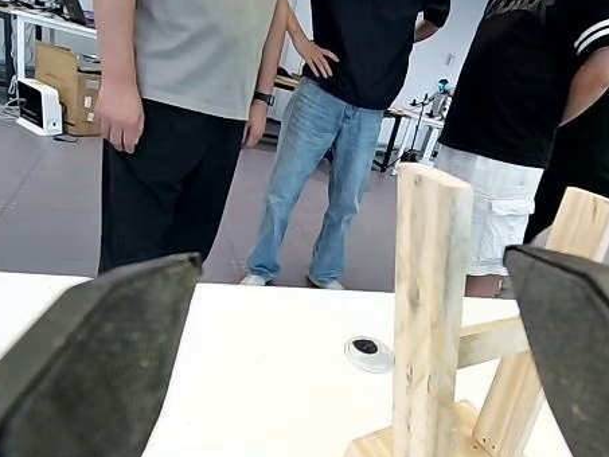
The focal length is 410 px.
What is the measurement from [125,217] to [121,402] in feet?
3.098

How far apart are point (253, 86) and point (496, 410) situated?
88.8 centimetres

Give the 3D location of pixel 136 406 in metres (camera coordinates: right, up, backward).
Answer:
(-0.030, -0.032, -0.074)

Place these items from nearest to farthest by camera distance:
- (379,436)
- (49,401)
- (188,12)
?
(49,401) → (379,436) → (188,12)

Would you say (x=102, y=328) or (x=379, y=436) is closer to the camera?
(x=102, y=328)

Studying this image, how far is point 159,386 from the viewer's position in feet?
0.270

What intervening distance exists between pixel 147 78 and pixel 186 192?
0.267m

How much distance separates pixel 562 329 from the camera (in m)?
0.071

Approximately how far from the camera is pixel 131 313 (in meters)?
0.074

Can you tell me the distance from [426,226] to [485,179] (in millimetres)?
1025

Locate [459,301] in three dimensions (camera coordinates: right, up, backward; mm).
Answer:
(78, -37, -200)

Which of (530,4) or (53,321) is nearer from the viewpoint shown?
(53,321)

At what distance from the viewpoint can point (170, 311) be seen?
0.089 m

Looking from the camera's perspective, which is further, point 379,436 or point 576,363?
point 379,436

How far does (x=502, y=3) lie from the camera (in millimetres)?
1131

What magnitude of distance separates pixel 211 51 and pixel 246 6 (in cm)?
12.4

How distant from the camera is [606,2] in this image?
36.69 inches

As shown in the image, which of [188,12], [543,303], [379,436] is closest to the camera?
[543,303]

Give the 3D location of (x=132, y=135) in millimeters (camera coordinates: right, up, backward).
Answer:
(-335, 182, -830)

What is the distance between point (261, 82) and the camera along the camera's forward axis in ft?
3.535

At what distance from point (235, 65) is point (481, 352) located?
85.0cm

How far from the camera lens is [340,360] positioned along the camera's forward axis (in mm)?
426

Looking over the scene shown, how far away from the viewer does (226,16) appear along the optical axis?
865 millimetres
